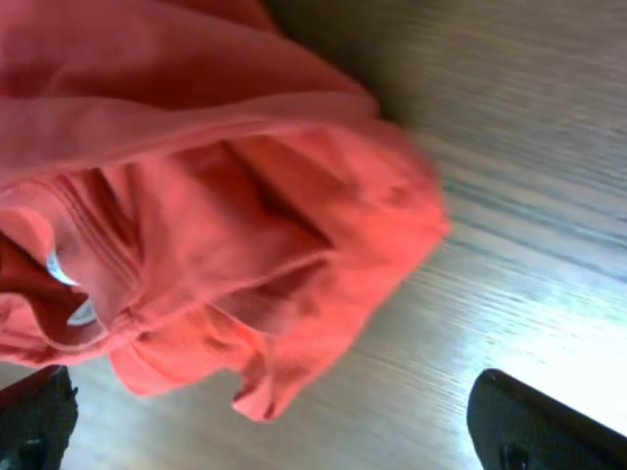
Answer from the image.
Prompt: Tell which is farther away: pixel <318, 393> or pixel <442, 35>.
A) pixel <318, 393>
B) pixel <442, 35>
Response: A) pixel <318, 393>

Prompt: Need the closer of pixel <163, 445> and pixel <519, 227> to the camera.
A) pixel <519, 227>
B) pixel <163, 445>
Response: A) pixel <519, 227>

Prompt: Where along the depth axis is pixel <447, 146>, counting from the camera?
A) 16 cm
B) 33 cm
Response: A) 16 cm

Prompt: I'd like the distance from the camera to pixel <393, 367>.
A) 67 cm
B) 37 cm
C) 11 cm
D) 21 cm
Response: D) 21 cm

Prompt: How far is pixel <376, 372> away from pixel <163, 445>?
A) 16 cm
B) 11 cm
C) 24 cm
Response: A) 16 cm

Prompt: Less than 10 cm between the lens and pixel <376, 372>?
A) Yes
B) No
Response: B) No

